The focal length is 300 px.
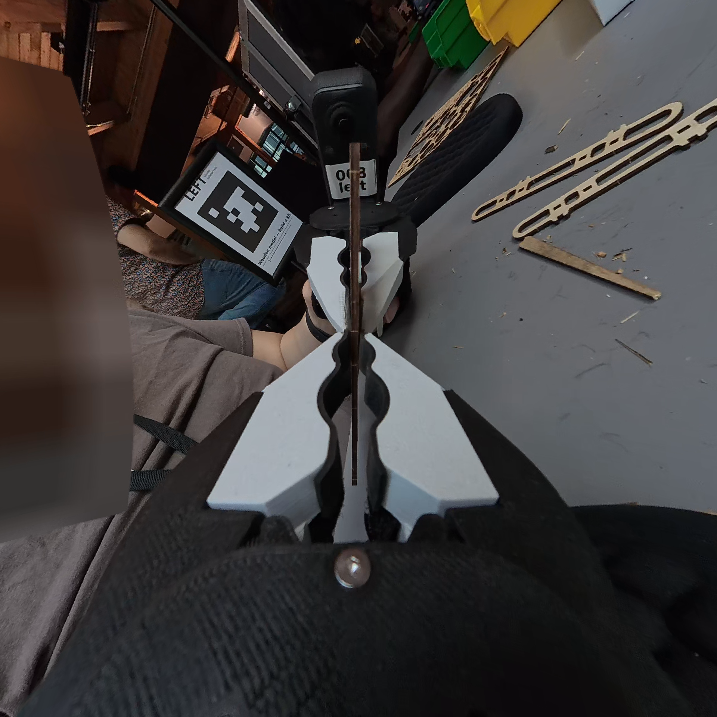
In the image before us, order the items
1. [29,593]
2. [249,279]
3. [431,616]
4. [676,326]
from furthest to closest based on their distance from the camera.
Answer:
1. [249,279]
2. [29,593]
3. [676,326]
4. [431,616]

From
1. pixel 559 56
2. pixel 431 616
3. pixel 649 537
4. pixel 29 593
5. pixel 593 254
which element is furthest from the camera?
pixel 559 56

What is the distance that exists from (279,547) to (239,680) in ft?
0.05

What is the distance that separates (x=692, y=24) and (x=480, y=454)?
0.31m

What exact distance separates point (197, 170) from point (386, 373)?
34.51 inches

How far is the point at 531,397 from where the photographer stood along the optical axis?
0.14 metres

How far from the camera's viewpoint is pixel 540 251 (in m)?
0.18

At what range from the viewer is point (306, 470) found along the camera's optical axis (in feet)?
0.23

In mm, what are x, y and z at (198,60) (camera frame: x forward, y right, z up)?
(3989, -2127, 3954)

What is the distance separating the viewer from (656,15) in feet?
0.71

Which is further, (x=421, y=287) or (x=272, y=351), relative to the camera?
(x=272, y=351)

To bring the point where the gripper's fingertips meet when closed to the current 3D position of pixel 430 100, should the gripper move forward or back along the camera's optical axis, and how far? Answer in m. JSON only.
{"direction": "forward", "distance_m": 0.571}

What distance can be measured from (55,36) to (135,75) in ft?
4.90

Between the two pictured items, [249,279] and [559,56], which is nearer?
[559,56]

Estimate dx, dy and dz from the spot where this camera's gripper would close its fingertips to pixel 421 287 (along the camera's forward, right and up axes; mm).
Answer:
(130, 60, 53)

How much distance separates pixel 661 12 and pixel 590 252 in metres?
0.22

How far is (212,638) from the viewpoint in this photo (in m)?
0.04

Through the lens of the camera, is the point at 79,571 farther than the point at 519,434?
Yes

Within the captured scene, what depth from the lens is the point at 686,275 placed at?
12.0 centimetres

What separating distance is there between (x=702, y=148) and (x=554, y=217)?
0.06 meters

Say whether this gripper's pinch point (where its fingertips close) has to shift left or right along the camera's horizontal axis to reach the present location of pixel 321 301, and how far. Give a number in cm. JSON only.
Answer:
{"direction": "left", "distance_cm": 2.0}

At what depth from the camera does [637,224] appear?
0.484 feet

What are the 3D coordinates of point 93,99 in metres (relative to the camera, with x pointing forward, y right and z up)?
(4.001, -3.529, 3.445)

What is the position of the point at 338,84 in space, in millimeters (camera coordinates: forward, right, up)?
(191, -13, 174)

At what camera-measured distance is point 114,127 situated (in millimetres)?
4528

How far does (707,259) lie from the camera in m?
0.12

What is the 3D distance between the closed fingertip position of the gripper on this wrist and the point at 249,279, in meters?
1.11
